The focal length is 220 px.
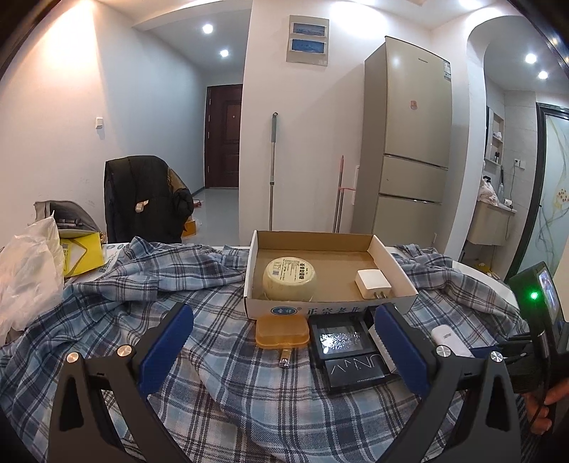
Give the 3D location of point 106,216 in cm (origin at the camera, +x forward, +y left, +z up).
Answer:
(110.1, 119.2, 16.4)

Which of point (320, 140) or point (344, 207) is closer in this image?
point (320, 140)

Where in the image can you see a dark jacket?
(146, 199)

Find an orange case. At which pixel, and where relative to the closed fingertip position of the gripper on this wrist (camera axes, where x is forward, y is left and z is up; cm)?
(282, 331), offset (9.6, 0.2, -6.6)

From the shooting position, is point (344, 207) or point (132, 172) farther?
point (344, 207)

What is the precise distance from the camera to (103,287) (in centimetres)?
21.1

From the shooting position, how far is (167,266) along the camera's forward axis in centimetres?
32.2

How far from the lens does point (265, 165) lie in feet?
5.272

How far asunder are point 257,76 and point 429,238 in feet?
5.798

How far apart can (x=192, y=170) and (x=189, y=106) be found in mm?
1162

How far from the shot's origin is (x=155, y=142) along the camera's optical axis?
216.7 centimetres

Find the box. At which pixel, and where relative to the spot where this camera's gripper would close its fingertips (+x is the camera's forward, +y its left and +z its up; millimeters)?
(331, 310), offset (128, -59, -52)

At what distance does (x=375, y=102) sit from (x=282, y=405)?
1.574 m

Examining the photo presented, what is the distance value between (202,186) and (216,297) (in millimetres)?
4276

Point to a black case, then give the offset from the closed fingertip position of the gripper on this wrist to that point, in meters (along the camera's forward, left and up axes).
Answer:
(350, 351), offset (0.075, -0.071, -0.084)

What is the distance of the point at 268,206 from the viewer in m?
1.731

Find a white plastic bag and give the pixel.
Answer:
(28,278)

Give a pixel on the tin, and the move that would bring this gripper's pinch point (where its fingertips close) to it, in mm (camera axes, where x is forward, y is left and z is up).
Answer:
(289, 278), offset (144, -7, -13)

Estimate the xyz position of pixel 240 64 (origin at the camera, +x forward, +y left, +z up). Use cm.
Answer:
(289.5, 78.2, 311.6)

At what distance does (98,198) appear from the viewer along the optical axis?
1.353 meters

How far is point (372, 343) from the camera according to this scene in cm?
21.4

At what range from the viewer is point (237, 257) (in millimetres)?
392

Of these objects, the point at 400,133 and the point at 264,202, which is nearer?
the point at 400,133
